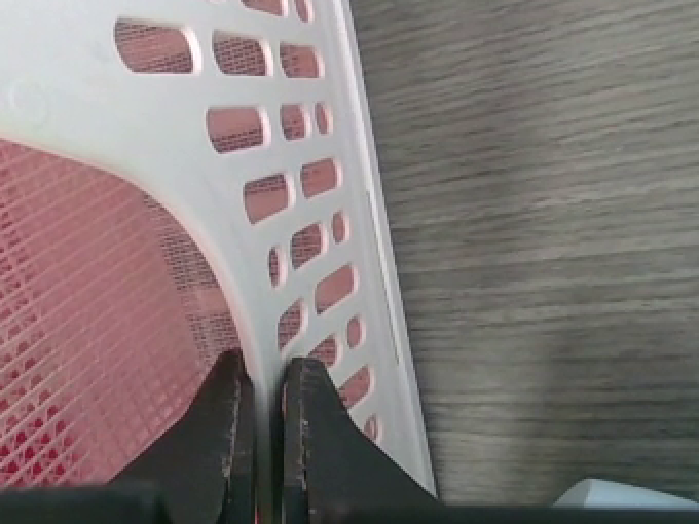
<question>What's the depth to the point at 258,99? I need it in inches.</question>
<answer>5.3 inches</answer>
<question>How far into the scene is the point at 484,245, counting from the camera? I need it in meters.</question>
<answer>0.195 meters</answer>
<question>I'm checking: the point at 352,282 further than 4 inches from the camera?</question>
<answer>yes</answer>
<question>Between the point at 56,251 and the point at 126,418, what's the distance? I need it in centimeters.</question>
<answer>4.9 centimeters</answer>
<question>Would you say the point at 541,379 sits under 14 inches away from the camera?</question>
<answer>yes</answer>
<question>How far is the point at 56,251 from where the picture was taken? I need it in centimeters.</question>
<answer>21.1 centimeters</answer>
